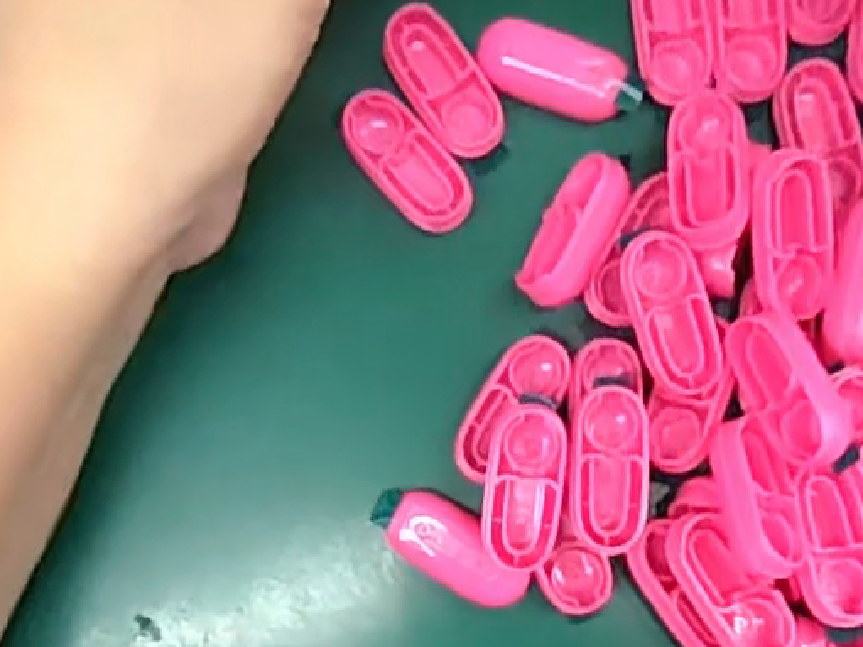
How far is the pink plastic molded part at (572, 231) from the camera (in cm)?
22.2
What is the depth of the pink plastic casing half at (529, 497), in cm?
21.7
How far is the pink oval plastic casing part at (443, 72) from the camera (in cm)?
22.6
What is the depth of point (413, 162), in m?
0.222
